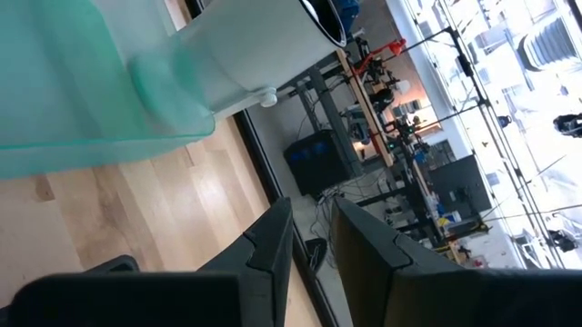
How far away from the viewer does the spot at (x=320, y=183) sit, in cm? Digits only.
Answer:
253.9
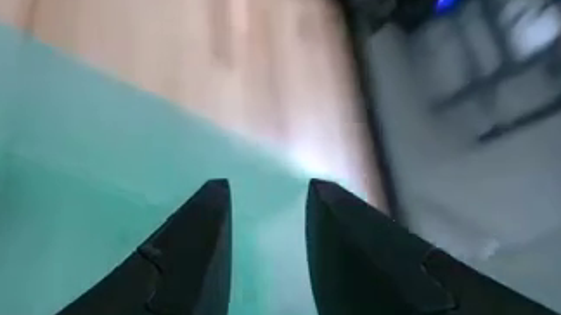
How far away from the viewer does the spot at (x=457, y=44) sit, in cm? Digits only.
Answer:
357.3
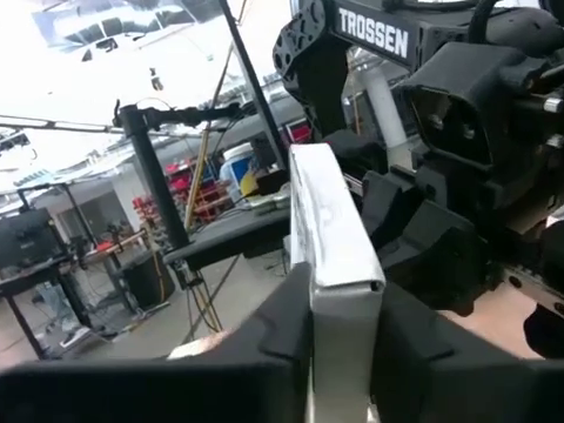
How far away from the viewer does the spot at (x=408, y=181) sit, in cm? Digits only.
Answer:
20.6
